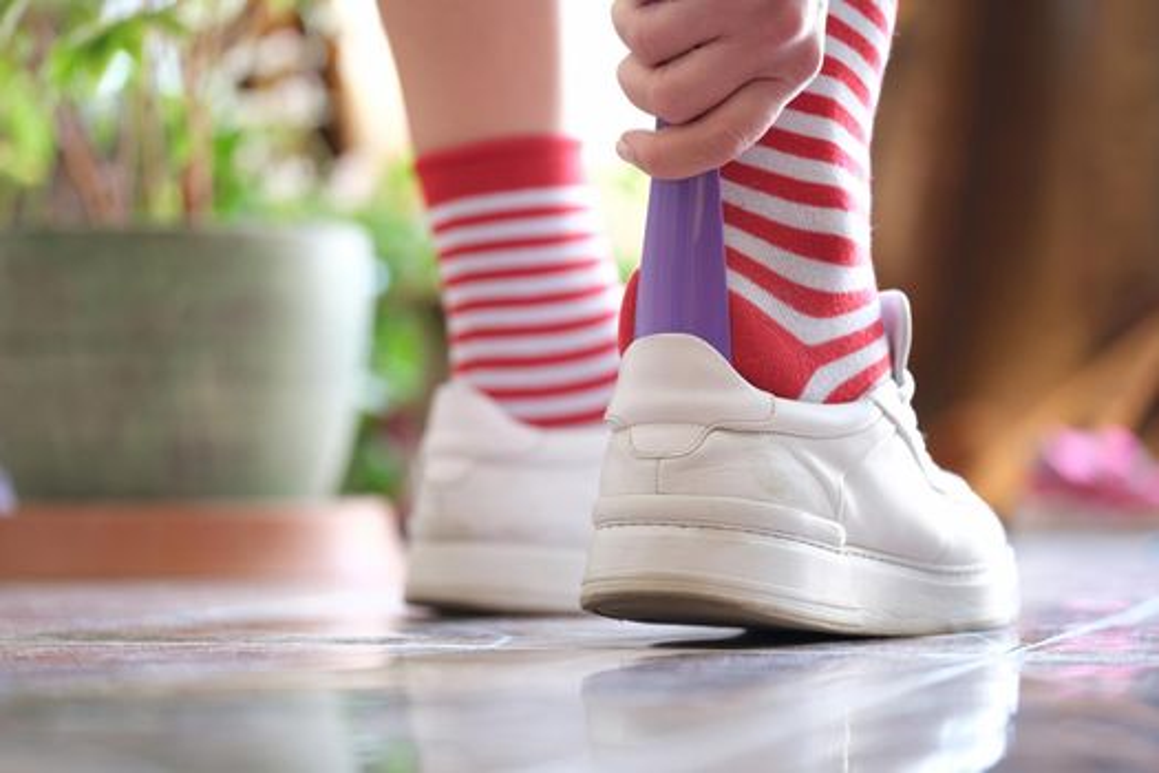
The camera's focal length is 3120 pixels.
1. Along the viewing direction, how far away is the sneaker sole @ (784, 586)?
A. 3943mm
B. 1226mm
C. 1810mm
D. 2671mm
B.
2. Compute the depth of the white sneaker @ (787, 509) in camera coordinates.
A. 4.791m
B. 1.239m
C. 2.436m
B.
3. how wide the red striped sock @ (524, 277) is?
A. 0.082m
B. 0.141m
A.
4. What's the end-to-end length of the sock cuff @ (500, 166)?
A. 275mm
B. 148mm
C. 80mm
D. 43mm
C.
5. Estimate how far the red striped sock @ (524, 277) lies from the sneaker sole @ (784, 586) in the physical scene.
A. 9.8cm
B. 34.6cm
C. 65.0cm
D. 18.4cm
B.
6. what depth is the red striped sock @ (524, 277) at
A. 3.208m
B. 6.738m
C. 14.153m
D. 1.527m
D.
